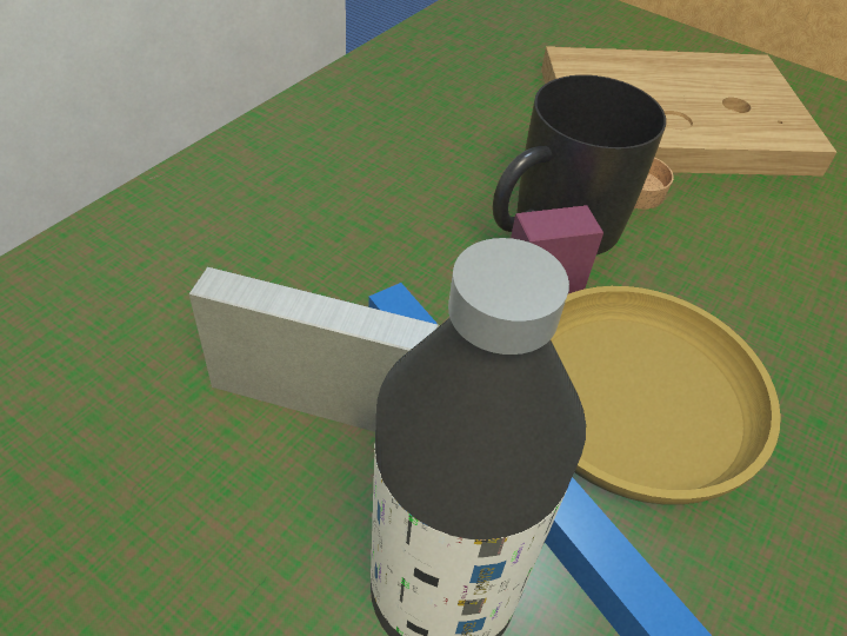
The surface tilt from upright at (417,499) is 0 deg.
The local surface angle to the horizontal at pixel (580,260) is 90 deg.
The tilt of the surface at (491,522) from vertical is 0 deg.
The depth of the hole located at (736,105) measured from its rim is 1 cm.
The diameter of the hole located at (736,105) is 2 cm.
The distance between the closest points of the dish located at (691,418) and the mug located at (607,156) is 5 cm.
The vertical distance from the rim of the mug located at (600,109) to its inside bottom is 8 cm.
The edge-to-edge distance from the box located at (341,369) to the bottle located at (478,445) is 4 cm.
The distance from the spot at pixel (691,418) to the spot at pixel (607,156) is 16 cm.
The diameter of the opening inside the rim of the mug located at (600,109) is 8 cm.
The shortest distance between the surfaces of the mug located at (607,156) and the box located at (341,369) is 13 cm.
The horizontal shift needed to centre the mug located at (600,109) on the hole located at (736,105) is 20 cm.
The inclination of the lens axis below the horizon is 48 deg.
